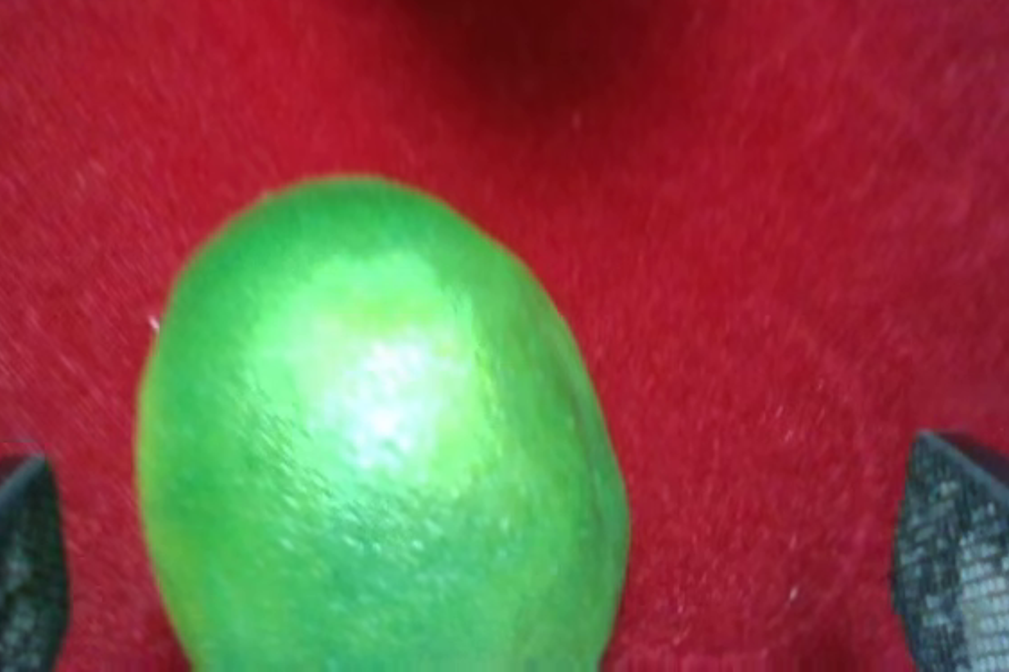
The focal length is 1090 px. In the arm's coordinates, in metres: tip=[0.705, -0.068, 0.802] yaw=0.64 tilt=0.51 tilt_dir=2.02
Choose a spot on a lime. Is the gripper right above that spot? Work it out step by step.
Lime: pixel (384, 439)
Spot straight below the gripper: (466, 510)
Offset right in the image: about -0.009 m
Offset up in the image: about 0.008 m
Image right, in the arm's axes = (cos(yaw), sin(yaw)) = (cos(0.64), sin(0.64)) = (0.802, 0.597)
Image up, in the arm's axes = (-sin(yaw), cos(yaw)) = (-0.597, 0.802)
Move = offset right * image right + offset up * image up = -0.009 * (0.802, 0.597) + 0.008 * (-0.597, 0.802) = (-0.012, 0.001) m
New position = tip + move = (0.705, -0.068) + (-0.012, 0.001) = (0.693, -0.067) m
Distance to move = sqrt((-0.012)^2 + 0.001^2) = 0.012 m
Lined up (within 0.02 m)? 0.012 < 0.02, so yes
